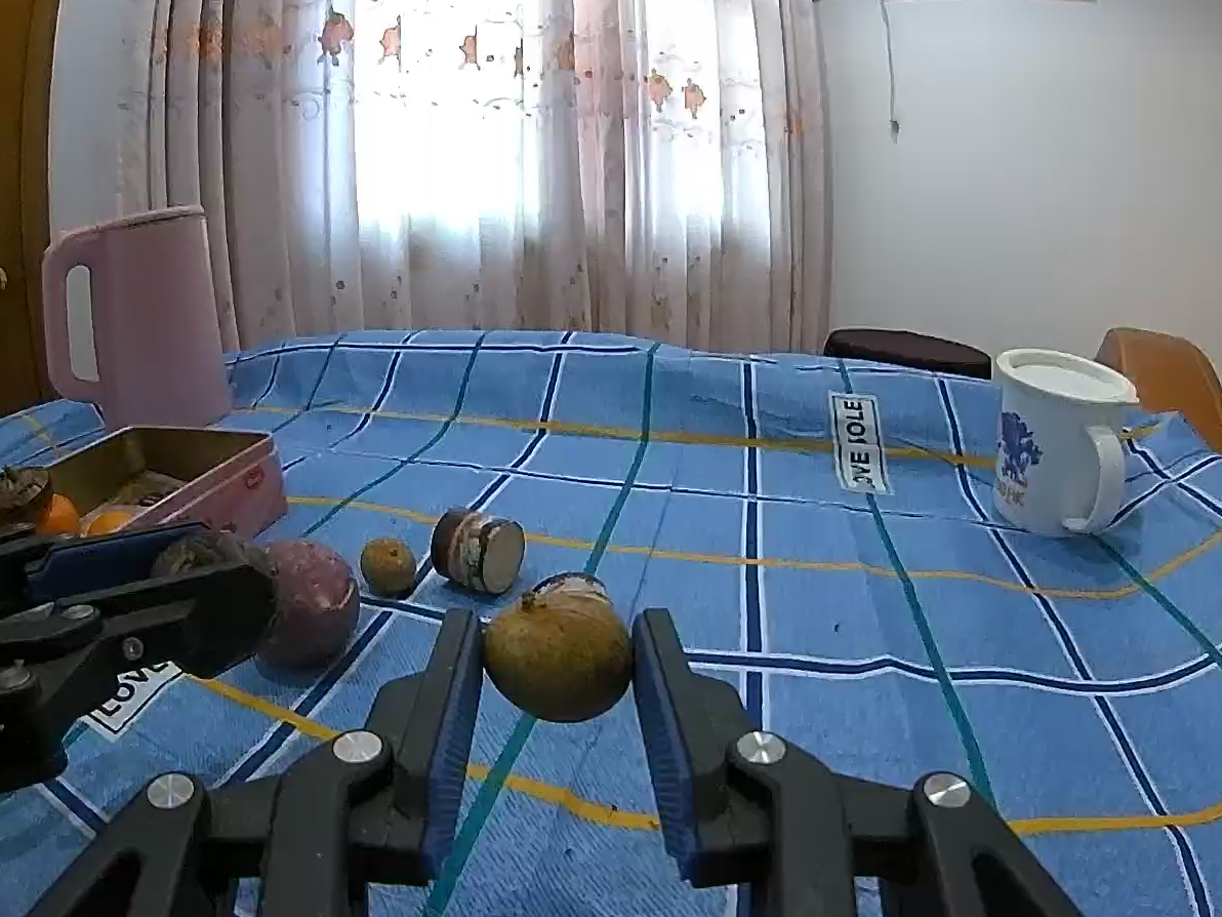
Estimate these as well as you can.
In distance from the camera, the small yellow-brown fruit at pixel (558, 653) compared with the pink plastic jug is closer.
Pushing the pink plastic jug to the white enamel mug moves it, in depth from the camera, closer
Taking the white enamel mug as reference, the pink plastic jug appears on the left side in the photo.
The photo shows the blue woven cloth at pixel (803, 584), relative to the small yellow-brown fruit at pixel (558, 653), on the right.
